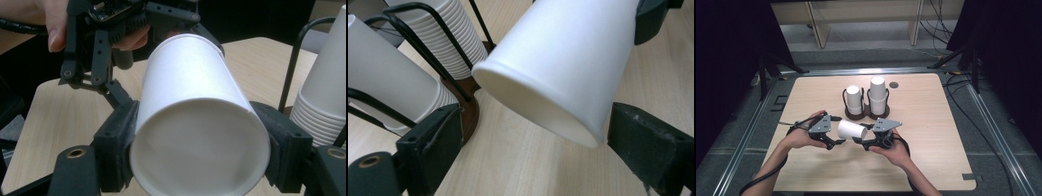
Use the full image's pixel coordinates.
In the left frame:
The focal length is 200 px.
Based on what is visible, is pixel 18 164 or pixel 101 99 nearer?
pixel 18 164

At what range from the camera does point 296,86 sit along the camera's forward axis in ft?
1.081

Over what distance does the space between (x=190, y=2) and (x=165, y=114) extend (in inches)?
6.00

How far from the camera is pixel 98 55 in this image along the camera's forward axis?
15.4 cm

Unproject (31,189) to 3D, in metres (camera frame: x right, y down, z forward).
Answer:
(-0.044, 0.029, 0.061)

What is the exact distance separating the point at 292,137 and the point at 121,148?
0.059 meters

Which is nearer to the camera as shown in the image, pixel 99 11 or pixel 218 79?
pixel 218 79

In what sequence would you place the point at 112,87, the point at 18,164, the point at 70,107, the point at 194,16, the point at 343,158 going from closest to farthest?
the point at 343,158
the point at 112,87
the point at 194,16
the point at 18,164
the point at 70,107

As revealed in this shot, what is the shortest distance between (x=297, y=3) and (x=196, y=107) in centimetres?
147.1

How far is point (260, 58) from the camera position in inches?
17.34

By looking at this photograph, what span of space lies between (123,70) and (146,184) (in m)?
0.375

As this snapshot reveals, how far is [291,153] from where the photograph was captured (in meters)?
0.067

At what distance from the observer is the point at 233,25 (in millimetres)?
1231

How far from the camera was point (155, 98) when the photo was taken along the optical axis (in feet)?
0.237

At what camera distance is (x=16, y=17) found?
8.22 inches

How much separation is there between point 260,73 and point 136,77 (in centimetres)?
24.5

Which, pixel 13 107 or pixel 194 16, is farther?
pixel 13 107

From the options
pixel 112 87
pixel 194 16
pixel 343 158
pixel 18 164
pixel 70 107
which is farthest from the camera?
pixel 70 107

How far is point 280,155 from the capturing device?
0.071m

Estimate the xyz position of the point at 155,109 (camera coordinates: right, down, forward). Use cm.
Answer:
(-0.6, 0.4, 6.7)

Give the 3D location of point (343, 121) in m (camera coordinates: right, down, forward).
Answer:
(0.157, 0.022, 0.177)

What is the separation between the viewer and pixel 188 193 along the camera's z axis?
76 mm

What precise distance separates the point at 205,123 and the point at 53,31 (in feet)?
0.515
